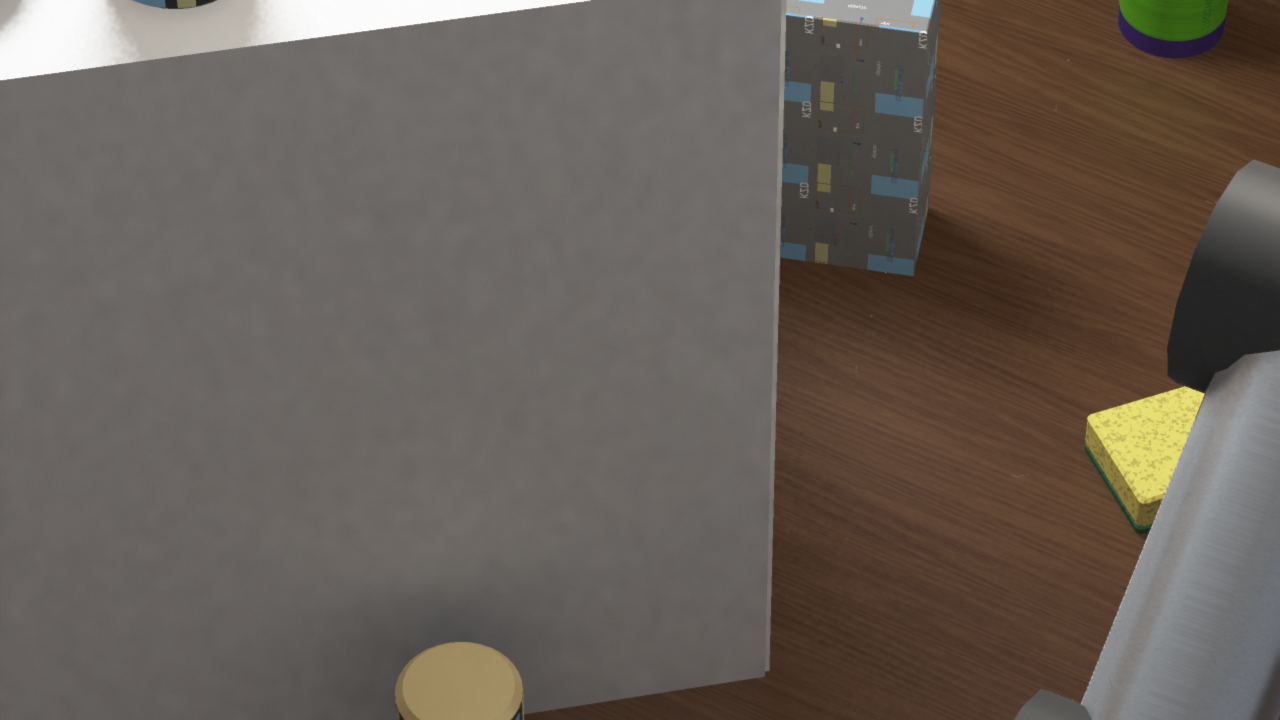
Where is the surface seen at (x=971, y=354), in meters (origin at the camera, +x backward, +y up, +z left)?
(-2.541, 0.003, -0.196)

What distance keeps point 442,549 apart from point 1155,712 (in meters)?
0.581

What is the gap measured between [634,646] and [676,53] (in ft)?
1.417

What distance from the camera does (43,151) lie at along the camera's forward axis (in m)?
1.988

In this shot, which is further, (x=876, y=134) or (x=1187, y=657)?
(x=876, y=134)

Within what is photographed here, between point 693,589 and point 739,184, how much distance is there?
0.984 feet

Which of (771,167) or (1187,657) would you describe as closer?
(1187,657)

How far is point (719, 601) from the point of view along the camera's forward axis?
2319mm

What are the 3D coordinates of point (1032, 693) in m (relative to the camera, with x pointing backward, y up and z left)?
(-2.364, -0.184, -0.216)

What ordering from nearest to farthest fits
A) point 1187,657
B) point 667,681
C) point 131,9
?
point 1187,657 < point 131,9 < point 667,681

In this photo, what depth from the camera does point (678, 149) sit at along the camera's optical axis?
206.8 cm

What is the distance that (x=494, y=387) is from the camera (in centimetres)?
216.3

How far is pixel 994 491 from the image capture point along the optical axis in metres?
2.466

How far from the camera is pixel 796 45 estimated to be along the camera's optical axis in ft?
8.100

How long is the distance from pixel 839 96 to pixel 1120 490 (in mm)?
280

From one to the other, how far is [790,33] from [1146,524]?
0.346 m

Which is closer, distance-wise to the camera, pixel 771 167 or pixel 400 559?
pixel 771 167

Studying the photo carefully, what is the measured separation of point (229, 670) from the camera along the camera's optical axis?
228.0 centimetres

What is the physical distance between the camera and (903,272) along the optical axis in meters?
2.584

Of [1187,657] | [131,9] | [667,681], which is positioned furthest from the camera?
[667,681]

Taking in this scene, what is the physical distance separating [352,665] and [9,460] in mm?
256

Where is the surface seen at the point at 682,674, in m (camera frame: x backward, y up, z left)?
(-2.358, -0.173, -0.023)

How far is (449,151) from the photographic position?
2.039 meters
